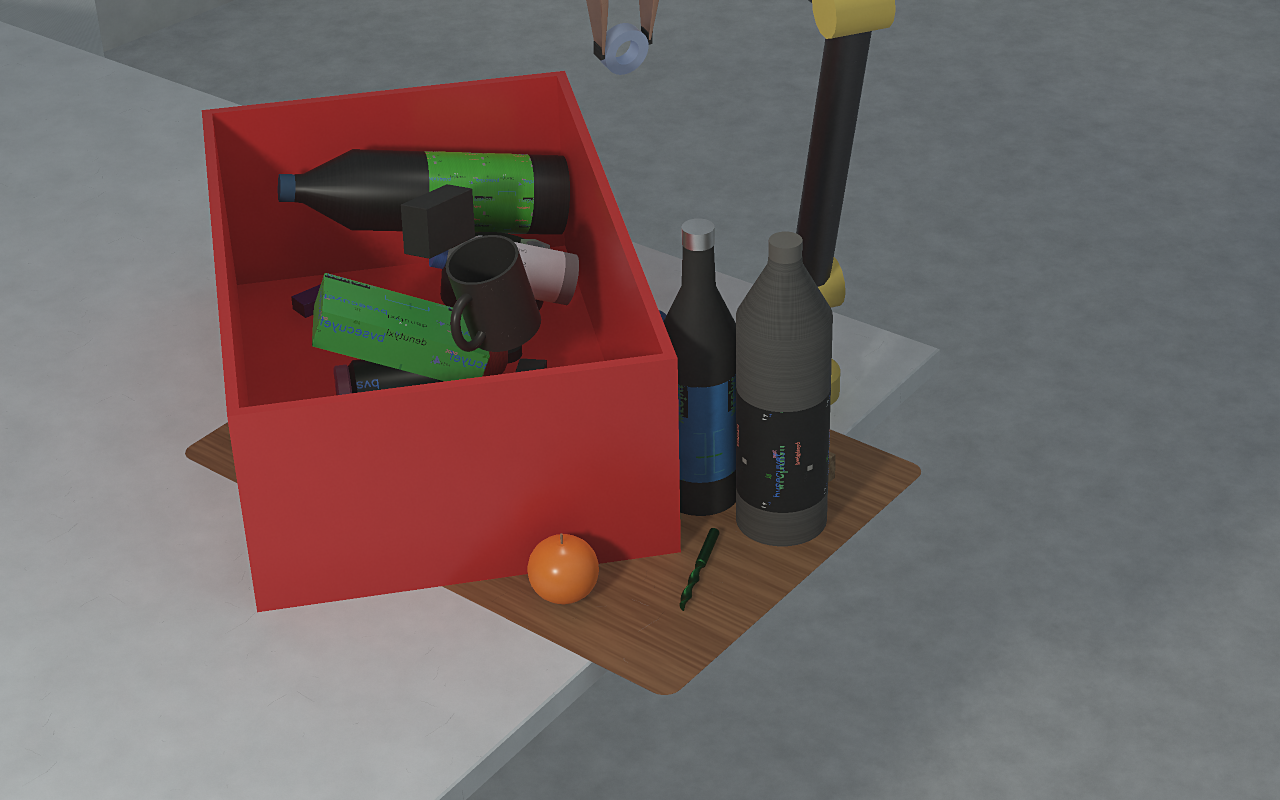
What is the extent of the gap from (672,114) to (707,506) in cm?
269.2

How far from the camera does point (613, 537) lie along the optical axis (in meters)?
2.115

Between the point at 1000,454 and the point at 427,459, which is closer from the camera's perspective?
the point at 427,459

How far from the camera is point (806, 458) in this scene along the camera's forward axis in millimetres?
2092

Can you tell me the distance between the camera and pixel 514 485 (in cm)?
205.9

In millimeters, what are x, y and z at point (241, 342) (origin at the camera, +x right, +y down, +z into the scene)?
(-425, -61, 2407)

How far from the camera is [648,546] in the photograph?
6.986ft

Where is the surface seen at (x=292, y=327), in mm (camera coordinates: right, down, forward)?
(-383, -80, 2483)

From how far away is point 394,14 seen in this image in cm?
522.9

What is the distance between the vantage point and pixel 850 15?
1997 millimetres

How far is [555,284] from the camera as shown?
235.1cm

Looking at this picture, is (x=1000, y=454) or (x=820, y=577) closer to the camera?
(x=820, y=577)

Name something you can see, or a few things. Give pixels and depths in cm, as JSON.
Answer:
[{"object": "bottle", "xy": [704, 378], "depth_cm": 209.7}]

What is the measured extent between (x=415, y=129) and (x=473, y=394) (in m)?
0.590

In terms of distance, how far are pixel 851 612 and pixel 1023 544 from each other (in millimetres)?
323

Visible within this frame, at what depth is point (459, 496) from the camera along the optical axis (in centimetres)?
205.4

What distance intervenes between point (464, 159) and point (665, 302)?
0.902ft

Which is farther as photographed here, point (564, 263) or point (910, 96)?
point (910, 96)
